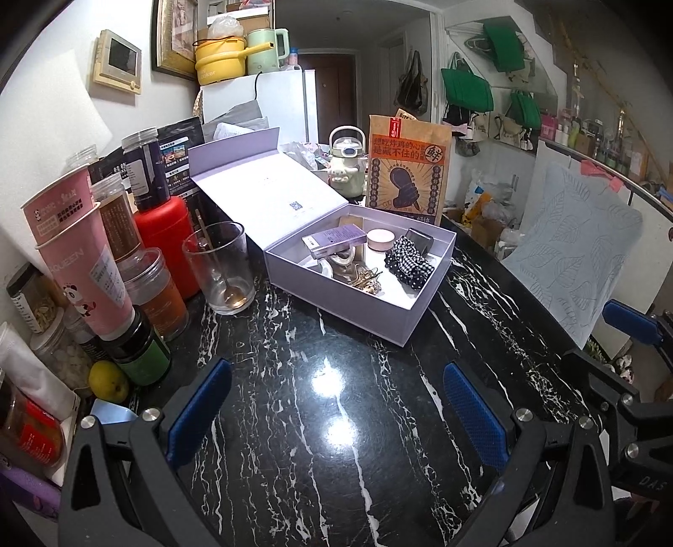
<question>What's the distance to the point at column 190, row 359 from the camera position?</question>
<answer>278 millimetres.</answer>
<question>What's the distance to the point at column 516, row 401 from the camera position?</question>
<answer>214 millimetres.</answer>
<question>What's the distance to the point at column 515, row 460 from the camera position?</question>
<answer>44 millimetres.</answer>
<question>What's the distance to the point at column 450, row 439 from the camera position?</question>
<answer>196 millimetres.</answer>
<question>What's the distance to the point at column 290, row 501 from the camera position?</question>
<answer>159 millimetres.</answer>
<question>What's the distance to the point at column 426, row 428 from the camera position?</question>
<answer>210 millimetres.</answer>
